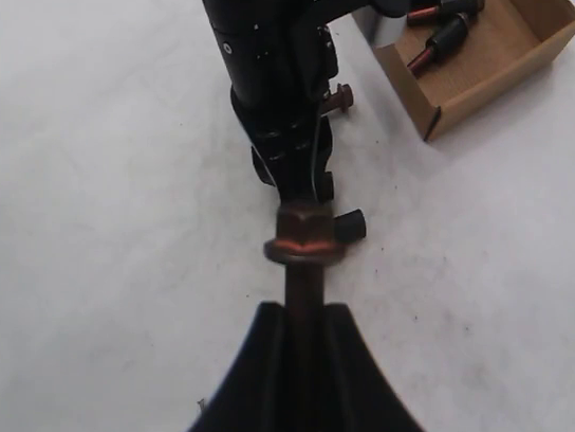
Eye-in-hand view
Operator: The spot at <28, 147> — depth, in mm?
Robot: roughly 362 mm
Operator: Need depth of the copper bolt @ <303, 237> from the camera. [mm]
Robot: roughly 115 mm
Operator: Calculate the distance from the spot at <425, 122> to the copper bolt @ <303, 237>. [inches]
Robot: roughly 9.4 in
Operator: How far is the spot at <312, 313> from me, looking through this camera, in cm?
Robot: roughly 11.4 cm
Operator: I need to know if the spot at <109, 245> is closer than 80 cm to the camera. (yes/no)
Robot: yes
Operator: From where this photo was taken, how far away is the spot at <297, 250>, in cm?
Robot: roughly 11.5 cm
